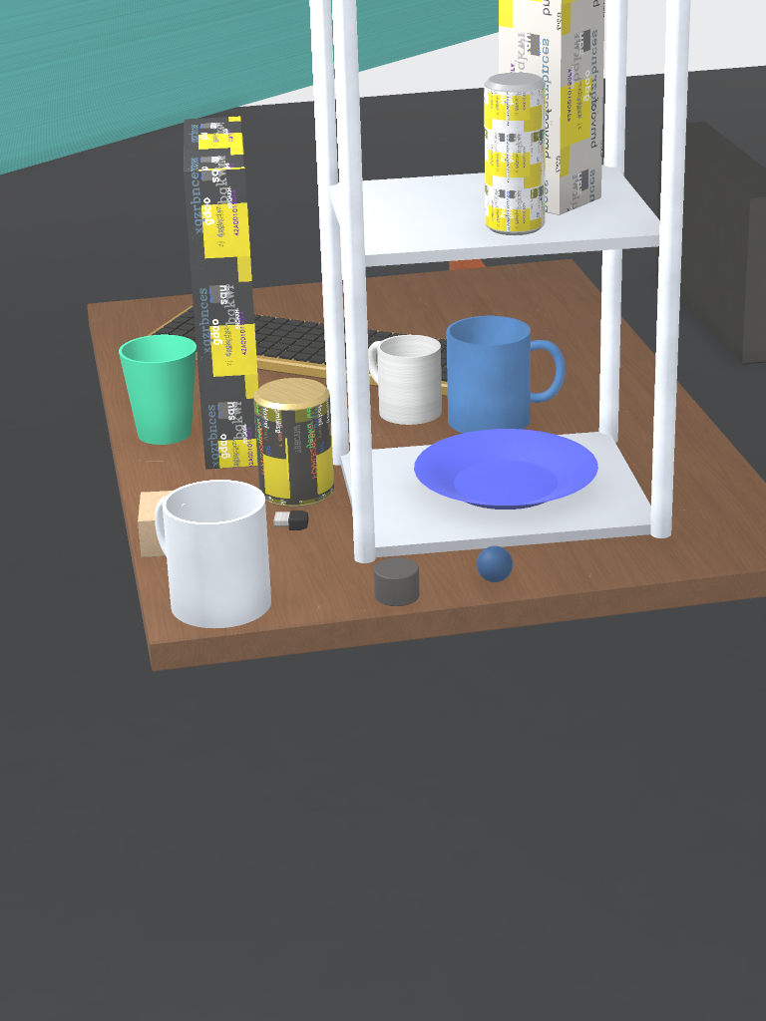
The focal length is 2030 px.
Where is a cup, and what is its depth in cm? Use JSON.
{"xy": [161, 386], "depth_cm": 209.7}
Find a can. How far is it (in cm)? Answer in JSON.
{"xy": [515, 153], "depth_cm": 175.8}
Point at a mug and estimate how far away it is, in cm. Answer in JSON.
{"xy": [215, 553], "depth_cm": 174.3}
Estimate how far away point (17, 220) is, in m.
5.421
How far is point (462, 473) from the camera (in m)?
2.014
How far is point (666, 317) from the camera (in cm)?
181.0
